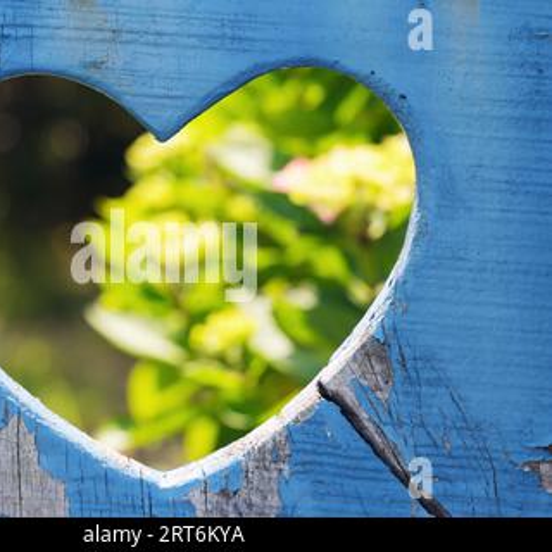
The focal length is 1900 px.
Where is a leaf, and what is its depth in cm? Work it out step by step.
Pixel: (135, 335)
Edges: (87, 313), (185, 357)
Apparent size = √((185 − 87)² + (357 − 313)²) = 107 px
Physical size ≈ 8.0 cm
Distance from the camera = focal length × physical size / apparent size = 1900 × 8.0 / 107 = 142.1 cm
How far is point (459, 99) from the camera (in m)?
0.954
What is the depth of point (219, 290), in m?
1.419
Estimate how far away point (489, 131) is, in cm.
95.6
